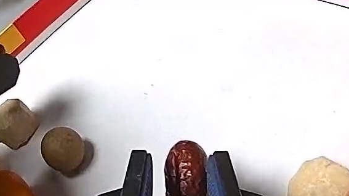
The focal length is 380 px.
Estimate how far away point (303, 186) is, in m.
0.13
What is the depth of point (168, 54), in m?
0.22
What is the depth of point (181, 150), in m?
0.12
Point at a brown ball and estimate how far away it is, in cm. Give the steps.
Position in the image: (63, 148)
Edges: (46, 132), (80, 166)
Span in the image = sqrt((80 - 46)^2 + (166 - 132)^2) = 48 px
Actual span: about 2.3 cm
Depth = focal length * actual span / span in the image = 380 * 2.3 / 48 = 18.2 cm
